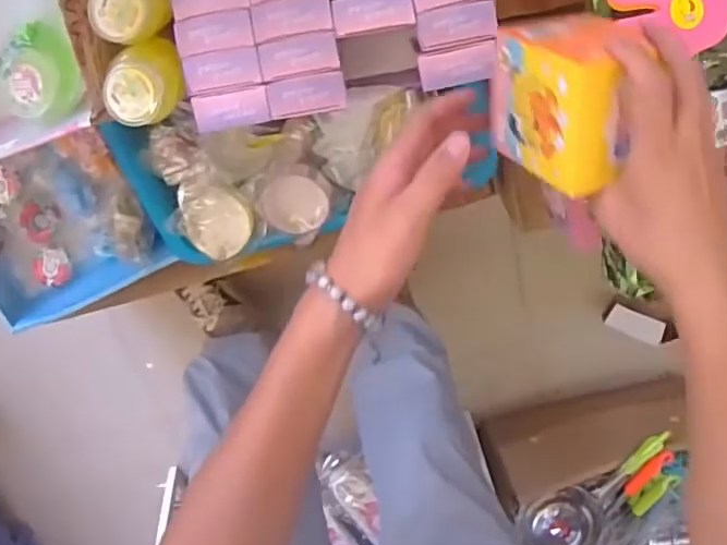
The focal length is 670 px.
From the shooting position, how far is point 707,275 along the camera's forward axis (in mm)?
367

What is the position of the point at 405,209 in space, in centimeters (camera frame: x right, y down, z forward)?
(2.6, -3.8, 41.0)

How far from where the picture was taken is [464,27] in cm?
51.3

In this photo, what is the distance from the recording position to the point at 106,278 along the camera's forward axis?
0.905m

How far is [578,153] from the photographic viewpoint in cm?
40.1

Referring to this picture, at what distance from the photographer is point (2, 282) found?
84.2cm

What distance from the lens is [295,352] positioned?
415 mm

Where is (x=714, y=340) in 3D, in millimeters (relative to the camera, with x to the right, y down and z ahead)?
(208, 46, 365)

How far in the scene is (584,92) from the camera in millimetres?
375

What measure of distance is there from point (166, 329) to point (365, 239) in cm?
81.4

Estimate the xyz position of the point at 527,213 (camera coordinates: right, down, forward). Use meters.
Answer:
(0.217, -0.077, 0.870)

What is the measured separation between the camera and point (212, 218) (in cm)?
81.3

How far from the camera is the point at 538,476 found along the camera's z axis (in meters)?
1.209
